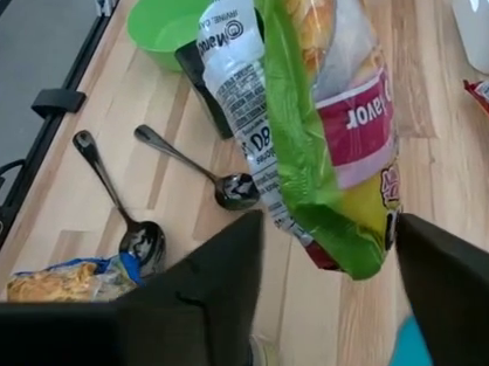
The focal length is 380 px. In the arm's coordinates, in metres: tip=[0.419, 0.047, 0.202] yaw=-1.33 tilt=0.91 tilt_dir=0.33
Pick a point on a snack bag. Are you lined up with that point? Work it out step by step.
Snack bag: pixel (297, 80)
Spot straight below the gripper: (333, 228)
Offset right in the image ≈ -0.006 m
Offset up in the image ≈ 0.021 m
Image right, in the arm's axes = (cos(yaw), sin(yaw)) = (cos(-1.33), sin(-1.33)) = (0.238, -0.971)
Image up, in the arm's axes = (-sin(yaw), cos(yaw)) = (0.971, 0.238)
Move = offset right * image right + offset up * image up = -0.006 * (0.238, -0.971) + 0.021 * (0.971, 0.238) = (0.019, 0.011) m
New position = tip + move = (0.419, 0.047) + (0.019, 0.011) = (0.438, 0.058) m
Length of the move = sqrt(0.019^2 + 0.011^2) = 0.022 m
Lined up (within 0.02 m)? 0.022 >= 0.02, so no
